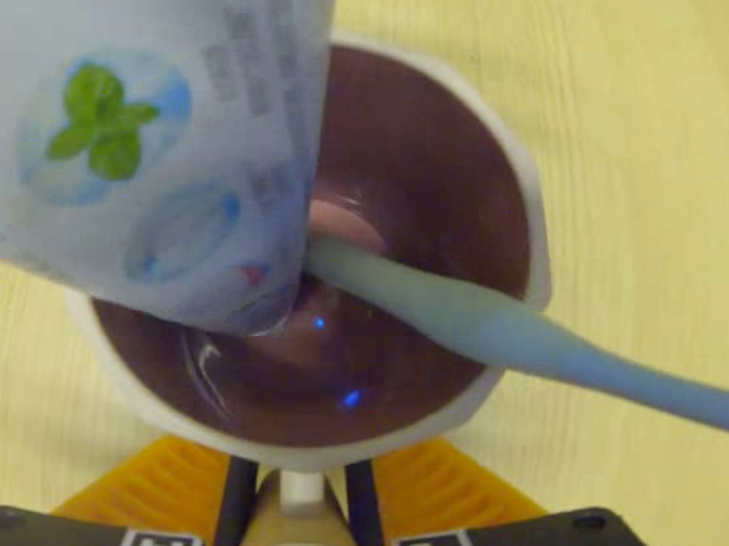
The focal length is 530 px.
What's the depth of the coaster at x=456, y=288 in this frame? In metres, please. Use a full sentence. This image doesn't seem to have a coaster in it.
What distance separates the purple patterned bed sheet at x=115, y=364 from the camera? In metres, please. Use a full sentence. I can't find the purple patterned bed sheet in this picture.
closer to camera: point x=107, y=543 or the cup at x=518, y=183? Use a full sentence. Of point x=107, y=543 and the cup at x=518, y=183, the shallower in depth is point x=107, y=543.
